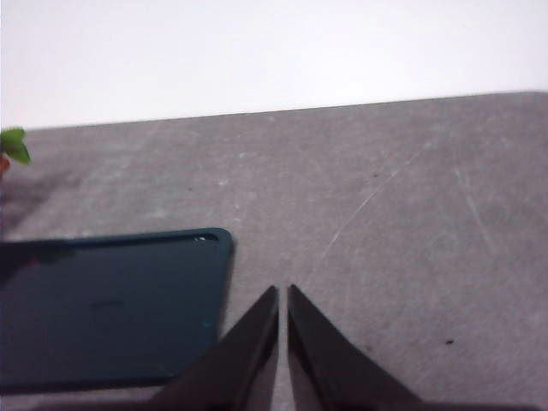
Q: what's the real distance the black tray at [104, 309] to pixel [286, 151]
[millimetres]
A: 320 millimeters.
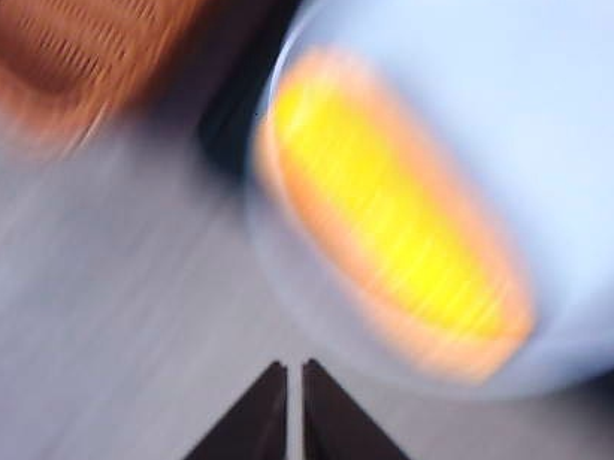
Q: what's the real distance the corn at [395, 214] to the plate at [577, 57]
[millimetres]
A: 110 millimeters.
